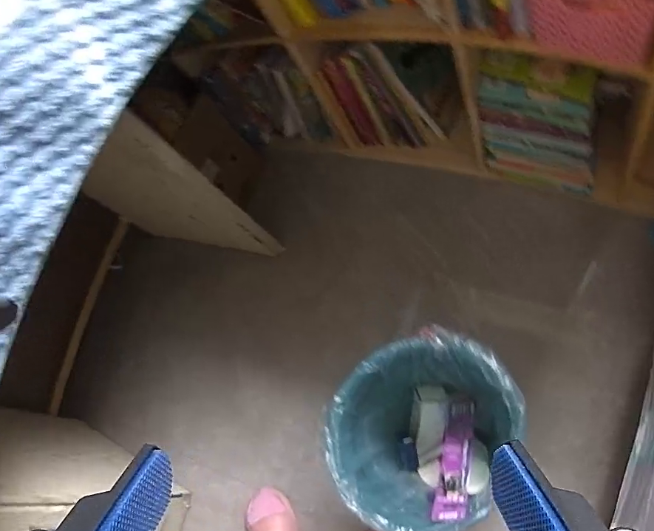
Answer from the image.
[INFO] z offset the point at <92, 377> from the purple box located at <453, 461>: 524 mm
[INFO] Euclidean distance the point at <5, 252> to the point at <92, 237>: 808 mm
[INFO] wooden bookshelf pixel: <457, 41>
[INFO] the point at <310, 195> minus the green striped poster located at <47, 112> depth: no green striped poster in view
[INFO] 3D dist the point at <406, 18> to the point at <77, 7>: 479 mm
